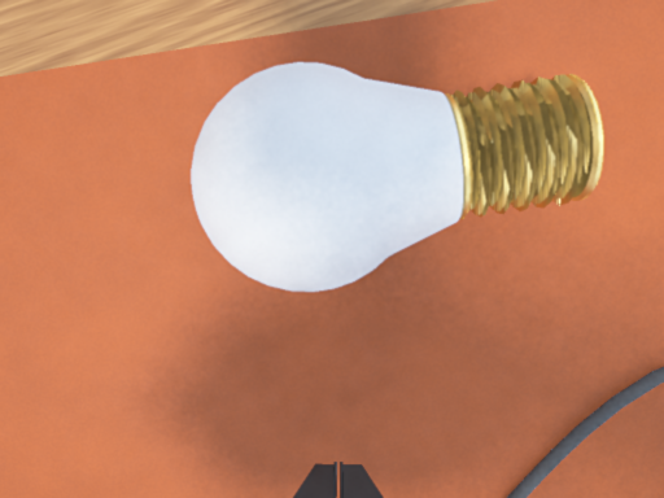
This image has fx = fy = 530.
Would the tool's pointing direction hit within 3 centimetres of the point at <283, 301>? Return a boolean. false
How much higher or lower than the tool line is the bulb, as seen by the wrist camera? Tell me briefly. Looks like 7.4 centimetres up.
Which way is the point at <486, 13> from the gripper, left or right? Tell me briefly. It's right for the point at <486, 13>.
